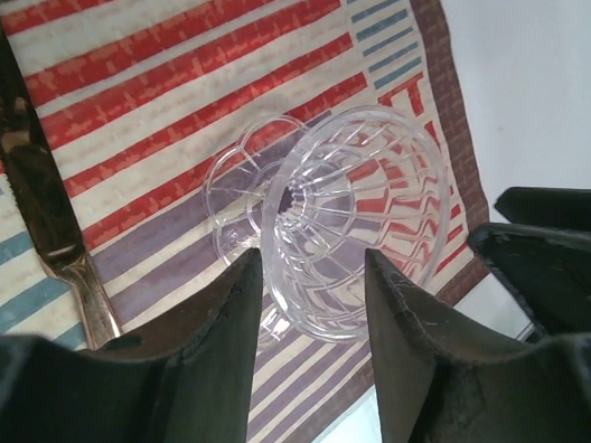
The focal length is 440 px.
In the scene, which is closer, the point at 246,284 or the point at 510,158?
the point at 246,284

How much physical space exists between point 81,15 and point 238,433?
0.594 ft

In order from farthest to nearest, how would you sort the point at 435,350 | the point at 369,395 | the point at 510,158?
the point at 510,158 > the point at 369,395 > the point at 435,350

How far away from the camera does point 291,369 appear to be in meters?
0.289

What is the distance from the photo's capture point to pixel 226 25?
22.1cm

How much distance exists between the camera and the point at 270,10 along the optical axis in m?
0.232

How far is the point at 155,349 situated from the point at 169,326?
1.6 cm

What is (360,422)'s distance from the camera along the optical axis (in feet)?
1.103

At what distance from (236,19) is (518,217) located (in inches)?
6.84

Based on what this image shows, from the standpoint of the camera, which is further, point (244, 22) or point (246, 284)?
point (244, 22)

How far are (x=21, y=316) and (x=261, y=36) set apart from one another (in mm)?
179

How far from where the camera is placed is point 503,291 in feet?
1.331

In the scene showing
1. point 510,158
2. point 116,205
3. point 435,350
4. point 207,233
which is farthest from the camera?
point 510,158

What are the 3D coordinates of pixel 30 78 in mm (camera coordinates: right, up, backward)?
(-111, 60, -185)

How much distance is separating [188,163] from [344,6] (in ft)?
0.438

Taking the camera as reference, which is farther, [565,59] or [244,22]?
[565,59]

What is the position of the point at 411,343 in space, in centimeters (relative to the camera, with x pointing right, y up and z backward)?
(2.0, -2.1, -7.4)

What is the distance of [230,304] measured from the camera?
0.319 ft

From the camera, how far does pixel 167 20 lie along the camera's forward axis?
0.678 feet

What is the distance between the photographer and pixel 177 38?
0.211 metres

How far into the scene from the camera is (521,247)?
0.524ft

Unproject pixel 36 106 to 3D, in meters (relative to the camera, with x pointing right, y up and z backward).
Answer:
(-0.110, 0.049, -0.187)

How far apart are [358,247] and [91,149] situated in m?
0.148
